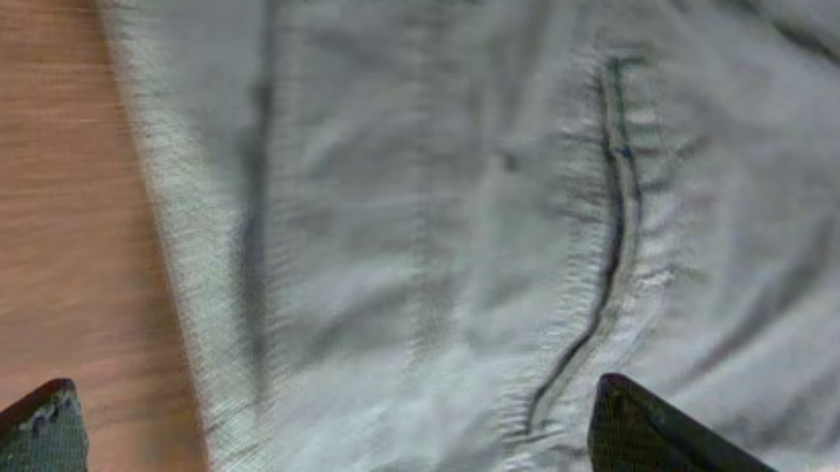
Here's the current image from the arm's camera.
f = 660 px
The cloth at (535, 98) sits 13.2cm from the gripper's fingertips.
